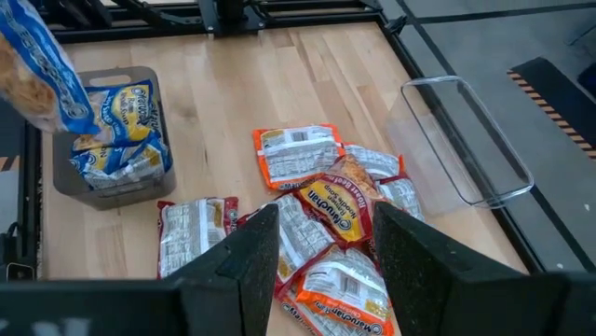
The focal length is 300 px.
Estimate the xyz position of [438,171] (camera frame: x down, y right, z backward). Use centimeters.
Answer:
(0.5, 23.1, -48.5)

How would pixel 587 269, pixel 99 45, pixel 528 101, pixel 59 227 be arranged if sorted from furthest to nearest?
pixel 528 101 > pixel 587 269 > pixel 99 45 > pixel 59 227

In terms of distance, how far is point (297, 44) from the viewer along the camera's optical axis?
0.67m

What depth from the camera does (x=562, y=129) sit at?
1.97 meters

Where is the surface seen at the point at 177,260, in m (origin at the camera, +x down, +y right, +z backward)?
(0.122, -0.156, -0.395)

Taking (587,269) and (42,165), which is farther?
(587,269)

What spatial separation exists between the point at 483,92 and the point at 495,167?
180.2 cm

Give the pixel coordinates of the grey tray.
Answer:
(156, 118)

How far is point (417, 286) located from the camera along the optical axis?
76 millimetres

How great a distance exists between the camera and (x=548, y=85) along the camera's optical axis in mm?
2156

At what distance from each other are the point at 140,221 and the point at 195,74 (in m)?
0.30

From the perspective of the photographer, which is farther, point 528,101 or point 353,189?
point 528,101

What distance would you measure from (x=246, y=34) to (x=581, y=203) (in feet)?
6.86

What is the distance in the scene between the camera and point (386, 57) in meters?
0.71

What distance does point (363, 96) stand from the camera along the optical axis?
637mm

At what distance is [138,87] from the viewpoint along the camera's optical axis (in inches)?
16.87

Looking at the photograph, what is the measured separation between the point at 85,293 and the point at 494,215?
66.2 centimetres

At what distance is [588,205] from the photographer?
1.70 meters
